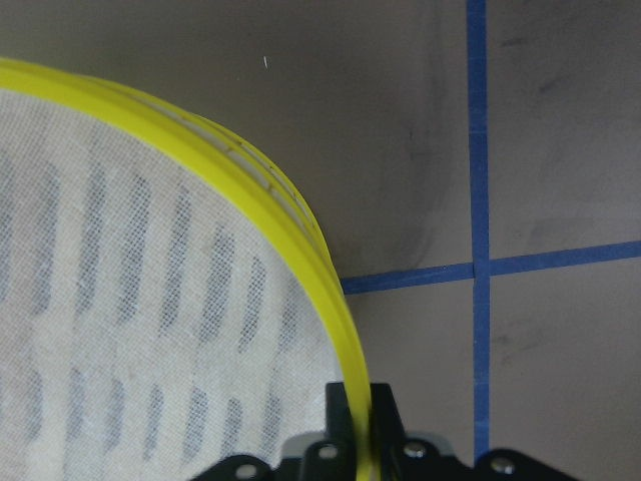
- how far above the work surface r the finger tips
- The drop is 0.105 m.
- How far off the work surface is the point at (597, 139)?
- Its height is 0.000 m.
